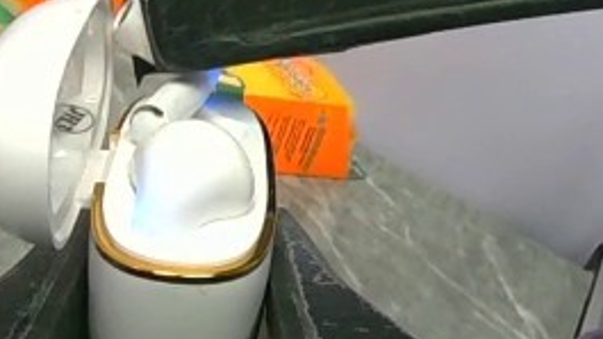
Find the true width of the white earbud @ (190,169).
~0.6in
So how far away from us is the white earbud @ (190,169) in this picture?
~4.2in
need distance the white earbud @ (190,169) to the white charging case @ (174,296)
~0.6in
